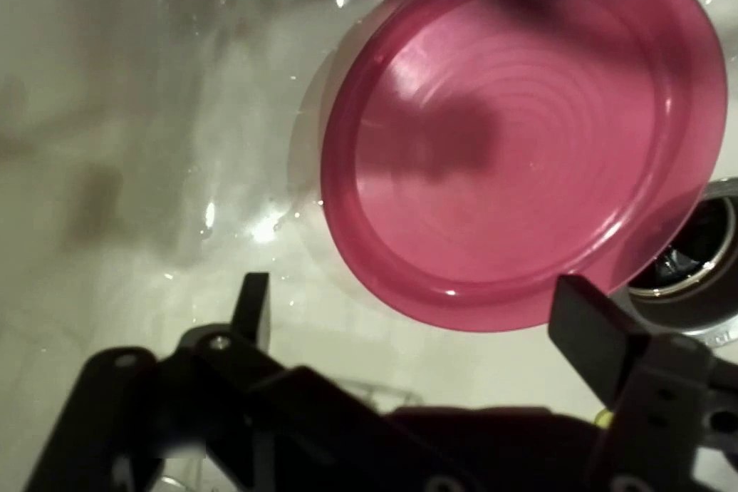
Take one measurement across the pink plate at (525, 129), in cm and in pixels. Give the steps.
Physical size: about 18.4 cm
Edges: (322, 155), (716, 155)
Apparent size = 716 - 322 = 394 px
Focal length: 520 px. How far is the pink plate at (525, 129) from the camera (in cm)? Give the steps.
Depth = focal length * physical size / apparent size = 520 * 18.4 / 394 = 24.3 cm
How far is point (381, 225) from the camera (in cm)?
27.2
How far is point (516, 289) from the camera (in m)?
0.291
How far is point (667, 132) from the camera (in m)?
0.252
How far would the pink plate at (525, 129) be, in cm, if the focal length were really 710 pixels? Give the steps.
Depth = focal length * physical size / apparent size = 710 * 18.4 / 394 = 33.2 cm
